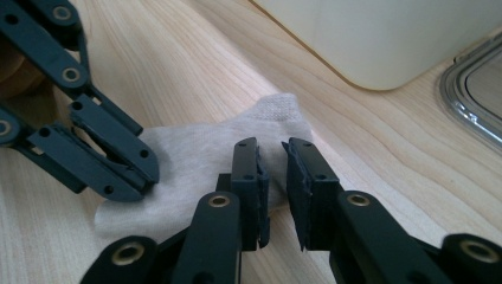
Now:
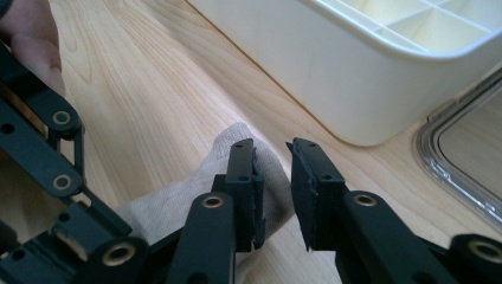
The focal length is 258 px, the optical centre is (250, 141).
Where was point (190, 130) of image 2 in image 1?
[193, 80]
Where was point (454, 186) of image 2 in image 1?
[481, 129]
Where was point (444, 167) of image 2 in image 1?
[471, 110]
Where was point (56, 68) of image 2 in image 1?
moved
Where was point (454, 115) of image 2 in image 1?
[486, 55]
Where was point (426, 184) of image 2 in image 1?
[449, 128]
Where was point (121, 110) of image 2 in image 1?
[122, 62]
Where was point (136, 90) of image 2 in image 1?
[137, 42]
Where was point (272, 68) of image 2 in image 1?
[280, 11]
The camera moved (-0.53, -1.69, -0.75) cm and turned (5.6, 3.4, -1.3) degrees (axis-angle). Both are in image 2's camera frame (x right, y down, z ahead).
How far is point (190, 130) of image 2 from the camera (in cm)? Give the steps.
In image 1: (193, 80)
Lens distortion: small
With the camera's turn undone = (193, 80) rotated by (-5.6, -3.4, 1.3) degrees = (179, 104)
Disparity in y = 104 − 130 = -26 px
Pixels from centre = 104 − 141 = -37 px
Depth = (focal length × move down − pixels from centre × move ahead) ÷ disparity = (258 × (-1.69) − (-37) × (-0.75)) ÷ (-26) = (-436.02 − 27.75) ÷ (-26) = -463.77 ÷ (-26) = 17.8 cm
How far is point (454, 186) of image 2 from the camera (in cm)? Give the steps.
In image 1: (481, 129)
Lens distortion: small
With the camera's turn undone = (481, 129) rotated by (-5.6, -3.4, 1.3) degrees = (455, 159)
Disparity in y = 159 − 186 = -27 px
Pixels from centre = 159 − 141 = 18 px
Depth = (focal length × move down − pixels from centre × move ahead) ÷ disparity = (258 × (-1.69) − 18 × (-0.75)) ÷ (-27) = (-436.02 − (-13.5)) ÷ (-27) = -422.52 ÷ (-27) = 15.6 cm
